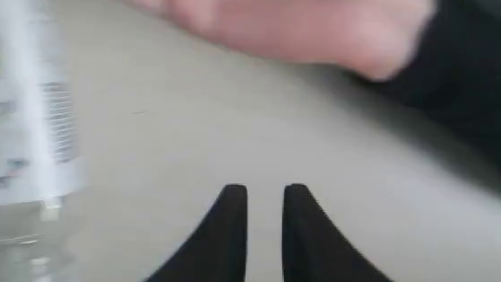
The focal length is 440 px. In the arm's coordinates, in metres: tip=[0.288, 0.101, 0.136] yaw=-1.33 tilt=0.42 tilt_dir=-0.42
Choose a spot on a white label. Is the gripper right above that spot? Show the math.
White label: pixel (19, 129)
Going straight down, the gripper lands at: (194, 139)
Offset right in the picture ≈ -0.096 m
Offset up in the picture ≈ 0.007 m
Picture right, in the arm's axes = (cos(yaw), sin(yaw)) = (cos(-1.33), sin(-1.33)) = (0.238, -0.971)
Picture up, in the arm's axes = (-sin(yaw), cos(yaw)) = (0.971, 0.238)
Move = offset right × picture right + offset up × picture up = -0.096 × (0.238, -0.971) + 0.007 × (0.971, 0.238) = (-0.016, 0.095) m
New position = tip + move = (0.288, 0.101) + (-0.016, 0.095) = (0.272, 0.196) m
Distance to move = √((-0.016)² + 0.095²) = 0.096 m
Lined up (within 0.02 m)? 0.096 ≥ 0.02, so no
